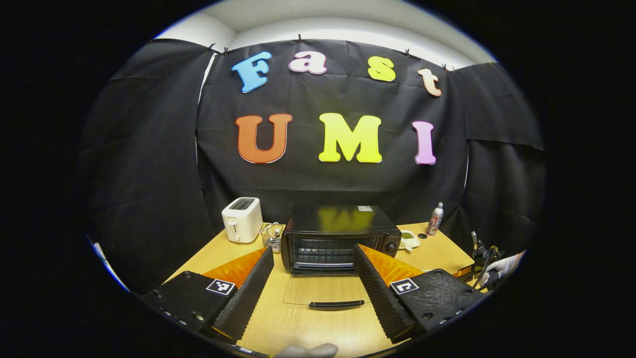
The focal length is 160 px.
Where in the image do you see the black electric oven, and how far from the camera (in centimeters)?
(343, 233), 36.7 centimeters

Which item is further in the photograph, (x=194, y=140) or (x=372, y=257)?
(x=194, y=140)

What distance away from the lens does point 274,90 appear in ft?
2.29

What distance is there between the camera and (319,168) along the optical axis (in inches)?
30.07

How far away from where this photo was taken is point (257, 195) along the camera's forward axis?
2.510 feet

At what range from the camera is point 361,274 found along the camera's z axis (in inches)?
4.33

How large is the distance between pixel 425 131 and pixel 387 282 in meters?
0.96

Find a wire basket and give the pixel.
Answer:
(272, 236)

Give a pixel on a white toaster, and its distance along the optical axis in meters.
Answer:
(242, 219), 0.512 meters

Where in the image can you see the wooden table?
(308, 328)

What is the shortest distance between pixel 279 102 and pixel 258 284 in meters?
0.85

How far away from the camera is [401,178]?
76.7cm

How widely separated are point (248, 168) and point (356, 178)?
1.786 ft

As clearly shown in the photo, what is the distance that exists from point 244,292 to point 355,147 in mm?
785

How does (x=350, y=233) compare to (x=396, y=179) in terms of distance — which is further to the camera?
(x=396, y=179)

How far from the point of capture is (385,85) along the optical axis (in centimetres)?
70.5

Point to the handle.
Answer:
(337, 304)

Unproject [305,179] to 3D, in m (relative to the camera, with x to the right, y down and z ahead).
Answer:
(-0.053, -0.017, 0.767)

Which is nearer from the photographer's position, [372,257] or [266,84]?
[372,257]

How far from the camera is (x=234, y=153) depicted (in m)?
0.73

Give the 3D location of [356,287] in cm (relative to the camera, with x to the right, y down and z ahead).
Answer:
(11.3, 34.1, 35.0)

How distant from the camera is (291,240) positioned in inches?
15.18
